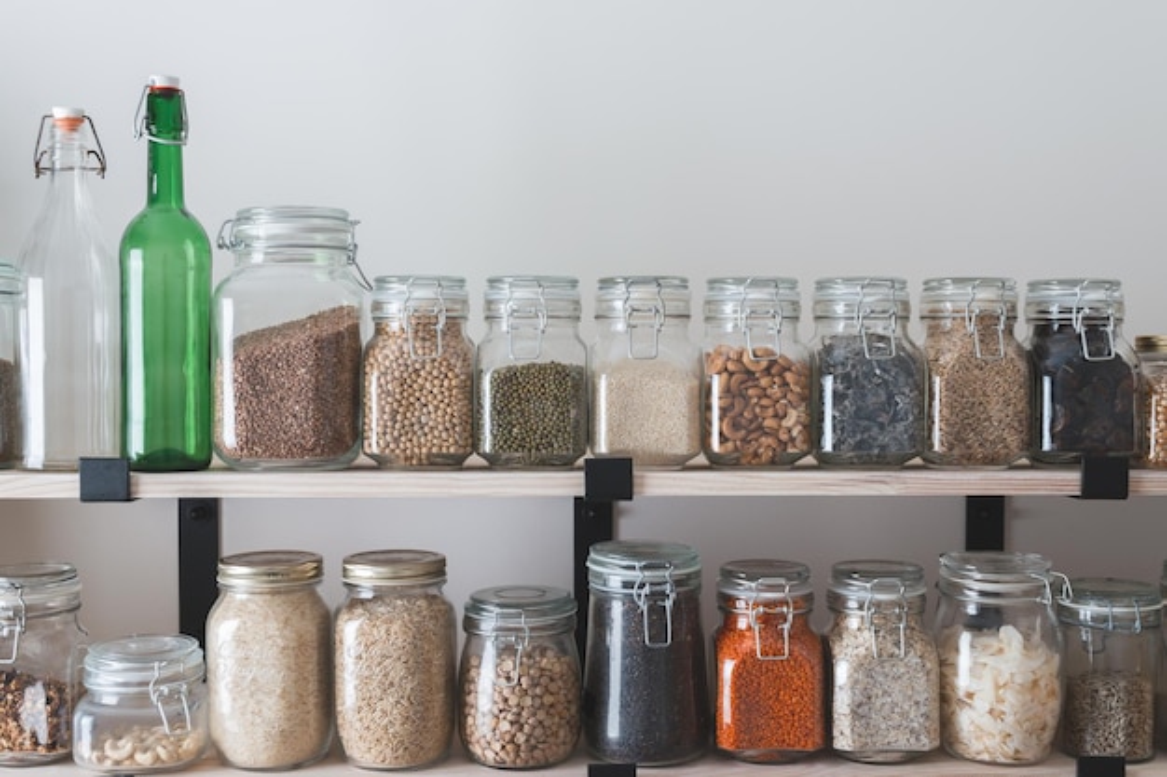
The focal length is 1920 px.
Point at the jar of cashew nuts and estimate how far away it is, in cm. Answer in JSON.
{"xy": [755, 373], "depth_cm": 157.1}
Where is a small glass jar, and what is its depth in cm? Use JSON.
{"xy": [288, 341], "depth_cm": 153.8}
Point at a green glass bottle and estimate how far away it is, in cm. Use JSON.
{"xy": [164, 304], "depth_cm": 157.5}
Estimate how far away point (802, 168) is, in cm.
182.3
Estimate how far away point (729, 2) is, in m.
1.818
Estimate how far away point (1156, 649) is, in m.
1.633
